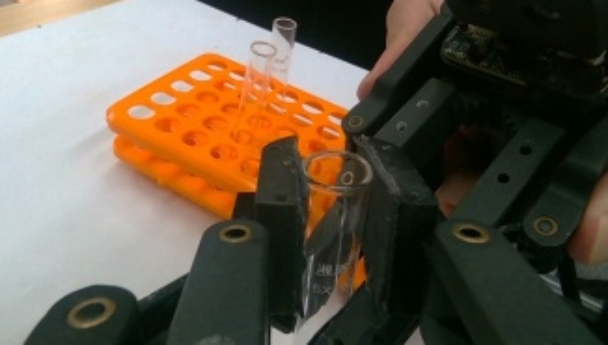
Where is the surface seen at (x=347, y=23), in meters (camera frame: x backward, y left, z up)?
(-1.072, -0.116, 0.397)

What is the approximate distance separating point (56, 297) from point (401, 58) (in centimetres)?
20.9

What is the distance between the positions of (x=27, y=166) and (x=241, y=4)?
1.071 meters

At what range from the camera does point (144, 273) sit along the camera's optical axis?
23.2cm

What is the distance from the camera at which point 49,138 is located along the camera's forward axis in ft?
0.961

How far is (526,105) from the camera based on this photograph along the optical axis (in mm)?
116

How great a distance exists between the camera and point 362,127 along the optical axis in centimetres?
12.8

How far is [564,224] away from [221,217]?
0.214m

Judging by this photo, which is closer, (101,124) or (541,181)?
(541,181)

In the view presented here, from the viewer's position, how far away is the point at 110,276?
22.5 centimetres

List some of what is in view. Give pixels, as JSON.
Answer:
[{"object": "clear glass test tube", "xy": [331, 222]}]

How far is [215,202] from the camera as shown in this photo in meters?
0.258

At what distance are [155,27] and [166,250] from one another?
12.49 inches

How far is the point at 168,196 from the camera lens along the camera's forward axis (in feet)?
0.911

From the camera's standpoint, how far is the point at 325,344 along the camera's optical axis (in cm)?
8.5

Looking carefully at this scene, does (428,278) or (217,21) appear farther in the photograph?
(217,21)

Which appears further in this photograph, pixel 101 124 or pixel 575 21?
pixel 101 124

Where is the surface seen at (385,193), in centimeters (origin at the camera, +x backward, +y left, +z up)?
(-8.2, -1.6, -0.4)
